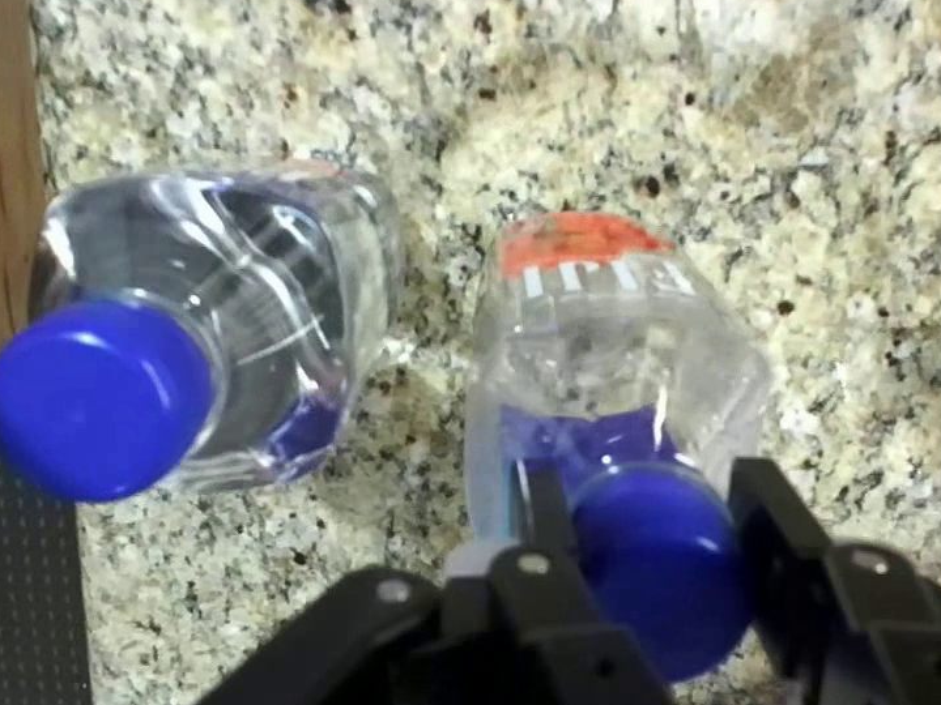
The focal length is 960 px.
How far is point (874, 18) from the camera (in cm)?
28.8
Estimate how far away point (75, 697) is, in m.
1.367
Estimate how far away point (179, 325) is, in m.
0.158
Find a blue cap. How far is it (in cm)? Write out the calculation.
Pixel: (98, 384)
Edge pixels: (9, 463), (187, 334)
Apparent size = √((187 − 9)² + (463 − 334)²) = 220 px
Physical size ≈ 3.3 cm
Depth = focal length × physical size ÷ apparent size = 960 × 3.3 ÷ 220 = 14.4 cm
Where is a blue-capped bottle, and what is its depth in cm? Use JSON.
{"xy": [179, 371], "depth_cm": 14.8}
